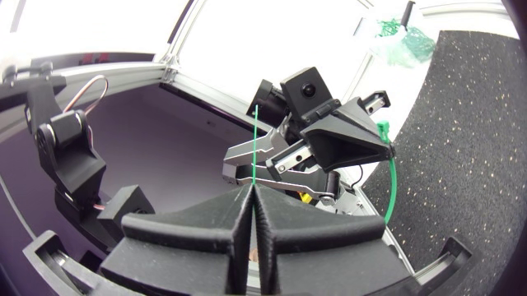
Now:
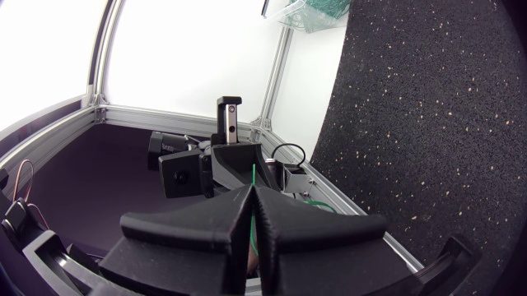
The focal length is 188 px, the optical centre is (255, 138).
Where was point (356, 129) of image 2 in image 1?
[413, 168]
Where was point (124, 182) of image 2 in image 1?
[159, 147]
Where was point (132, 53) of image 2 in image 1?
[218, 29]
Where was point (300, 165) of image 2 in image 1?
[353, 186]
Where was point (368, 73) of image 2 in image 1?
[437, 121]
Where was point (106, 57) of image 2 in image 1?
[191, 24]
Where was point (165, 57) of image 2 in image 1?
[251, 43]
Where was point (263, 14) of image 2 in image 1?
[354, 34]
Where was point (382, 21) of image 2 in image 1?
[458, 78]
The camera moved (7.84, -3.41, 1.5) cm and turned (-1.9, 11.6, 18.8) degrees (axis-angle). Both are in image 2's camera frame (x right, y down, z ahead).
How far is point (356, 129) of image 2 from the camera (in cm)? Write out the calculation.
In image 1: (413, 168)
Lens distortion: too large to triangulate
Depth by eye ≈ 37.3 cm
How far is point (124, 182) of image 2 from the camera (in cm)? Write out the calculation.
In image 1: (159, 147)
Lens distortion: too large to triangulate
Depth by eye ≈ 163.5 cm
